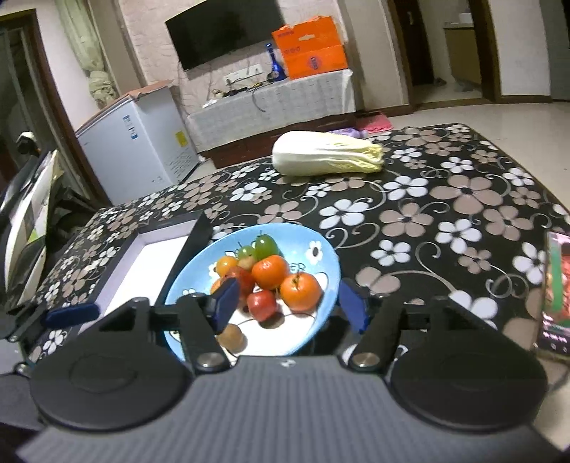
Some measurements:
How long is the napa cabbage physically (inches)? Digits only.
Answer: 7.7
What's the actual width across the napa cabbage (inches)? Digits only.
Answer: 2.9
Which has more distance from the camera: the white freezer or the napa cabbage?
Answer: white freezer
Please report the distance between the lens and the brown kiwi. Give it in inches. Digits only.
Answer: 9.0
